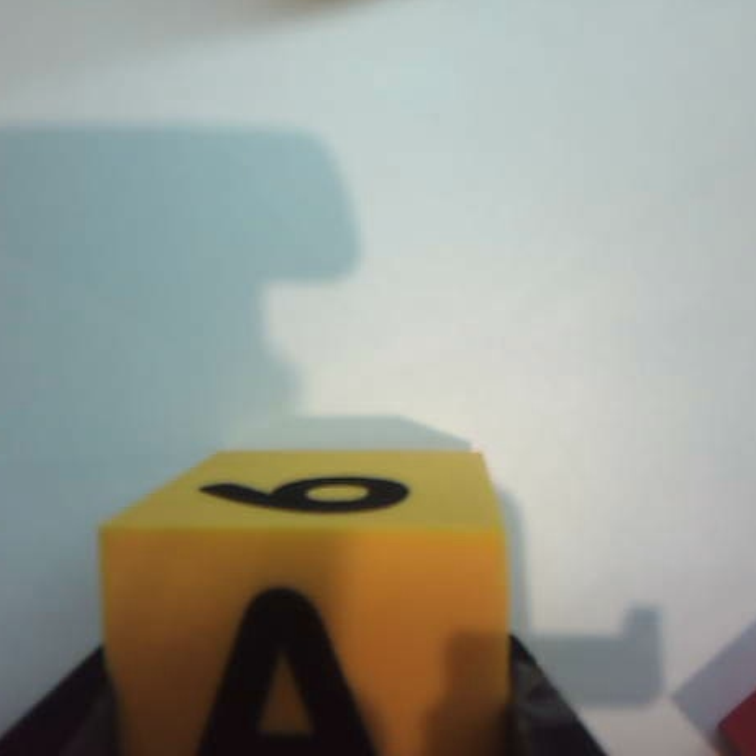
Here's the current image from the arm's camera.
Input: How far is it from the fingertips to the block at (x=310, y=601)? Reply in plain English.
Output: Roughly 0.013 m.
